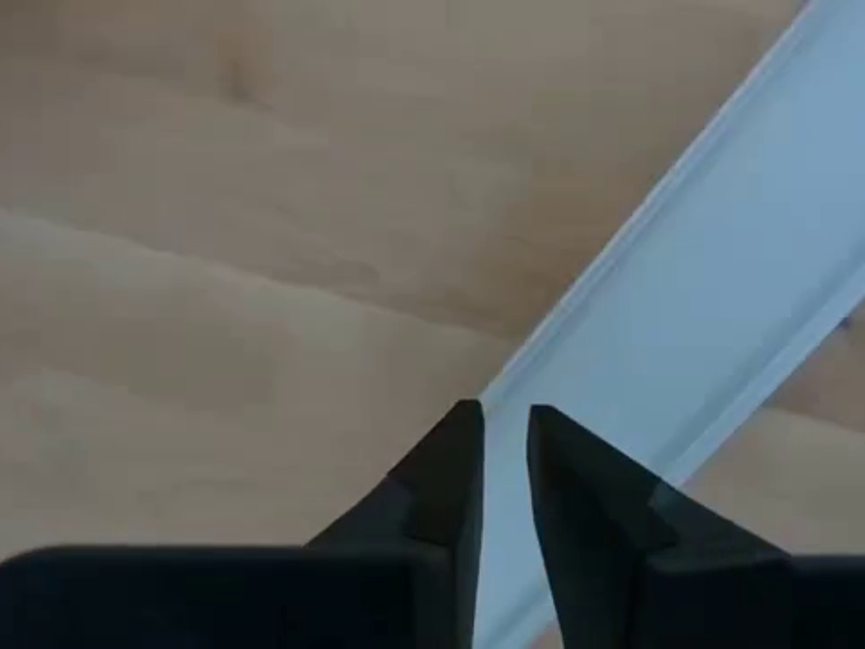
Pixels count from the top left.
Q1. side-to-side offset of the cover strip located at 752,253 from fingertips
A1. Right: 2.4 inches.

Q2. Vertically, in the gripper's view, how far is the cover strip located at 752,253 from the jaws' center line?
A2. Up: 0.9 inches.

Q3. How far must the end effector move forward until its tips are level with the cover strip located at 752,253?
A3. 1.6 inches.

